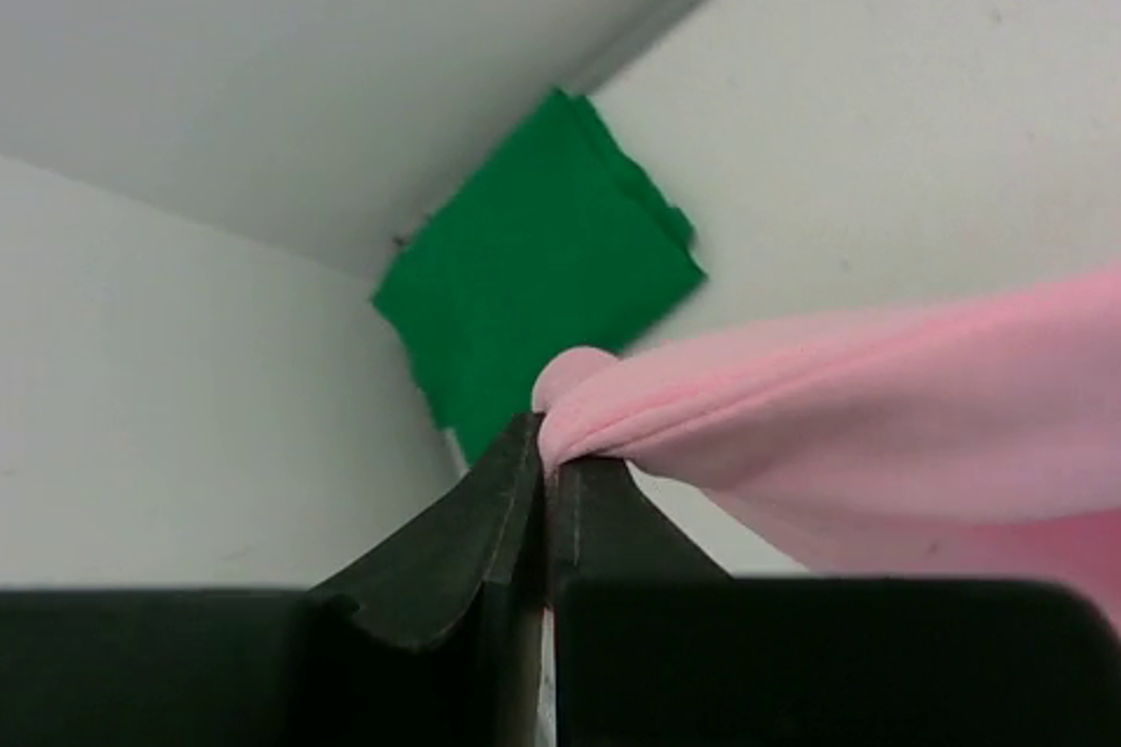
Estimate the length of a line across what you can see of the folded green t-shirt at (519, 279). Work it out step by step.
Physical span ≈ 23.9 cm
Endpoints: (412, 368), (646, 174)
Span in pixels = √((646 − 412)² + (368 − 174)²) = 304 px
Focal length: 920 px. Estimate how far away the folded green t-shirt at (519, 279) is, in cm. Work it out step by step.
Depth = focal length × physical span ÷ span in pixels = 920 × 23.9 ÷ 304 = 72.3 cm
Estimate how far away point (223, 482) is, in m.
0.639
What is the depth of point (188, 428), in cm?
64.1
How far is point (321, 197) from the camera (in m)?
0.799
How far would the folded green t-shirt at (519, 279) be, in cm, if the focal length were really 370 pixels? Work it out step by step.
Depth = focal length × physical span ÷ span in pixels = 370 × 23.9 ÷ 304 = 29.1 cm
